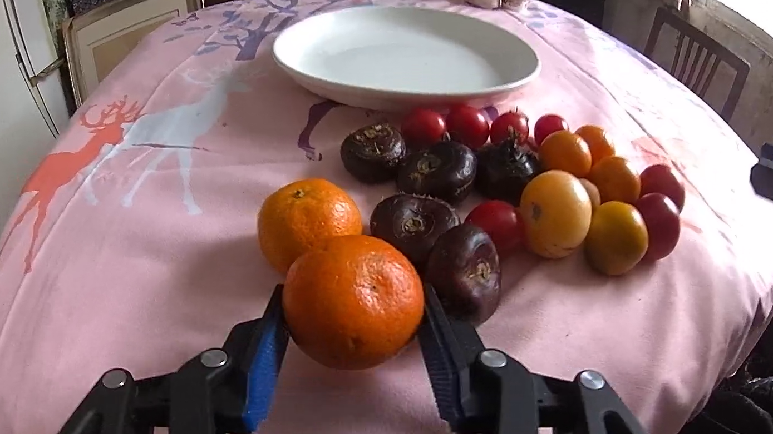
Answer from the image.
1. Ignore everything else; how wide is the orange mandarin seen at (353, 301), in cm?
4 centimeters.
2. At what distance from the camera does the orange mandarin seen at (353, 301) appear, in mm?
95 millimeters.
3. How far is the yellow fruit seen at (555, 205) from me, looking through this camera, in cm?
14 centimeters.
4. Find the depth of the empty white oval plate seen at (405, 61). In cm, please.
32 centimeters.
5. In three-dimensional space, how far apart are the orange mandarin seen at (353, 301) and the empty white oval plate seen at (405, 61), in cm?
29 centimeters.
